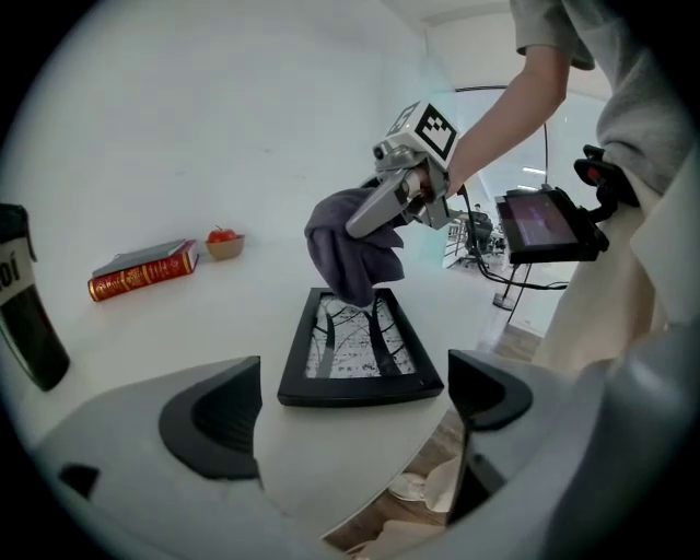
1. For pixel (x=383, y=412) and pixel (x=318, y=149), whose distance to the camera is larger?
My answer is pixel (x=318, y=149).
2. depth of pixel (x=254, y=216)
The camera is 19.1 inches from pixel (x=254, y=216).
3. Is pixel (x=316, y=364) nearer the camera than pixel (x=328, y=296), or is it the reverse?
Pixel (x=316, y=364) is closest.
4. distance from pixel (x=328, y=296) to pixel (x=383, y=412)?
Around 6.0 inches, point to point.
5. Estimate the camera's range to pixel (x=216, y=327).
6.1 inches, roughly.
6. Estimate the distance that separates pixel (x=422, y=410) and pixel (x=316, y=364).
Looks like 3.4 inches.
7. how far apart pixel (x=318, y=149) and pixel (x=216, y=327)
About 27.2 inches.
8. Estimate depth: pixel (x=422, y=410).
That's 3.7 inches.
